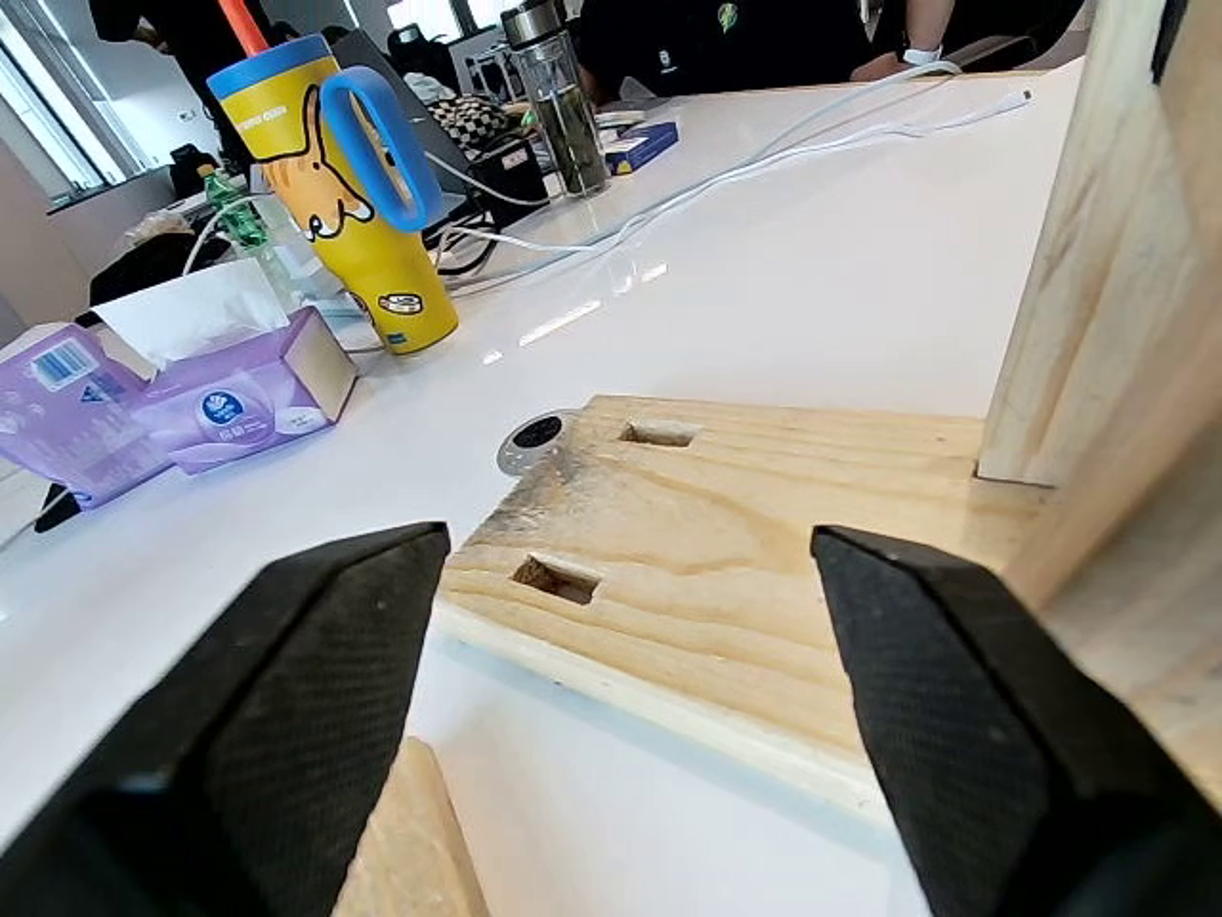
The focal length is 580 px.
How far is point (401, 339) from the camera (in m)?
0.478
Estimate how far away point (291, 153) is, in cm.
38.7
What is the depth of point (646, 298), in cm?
41.7
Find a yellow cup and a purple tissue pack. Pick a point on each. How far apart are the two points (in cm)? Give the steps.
Yellow cup: pixel (287, 100), depth ≈ 36.9 cm
Purple tissue pack: pixel (243, 400), depth ≈ 39.9 cm
Offset in the image plane ≈ 19.2 cm
Depth offset = 39.9 − 36.9 = 3.0 cm
Straight-line distance = √(offset in the image plane² + depth offset²) = √(19.2² + 3.0²) = 19.4 cm
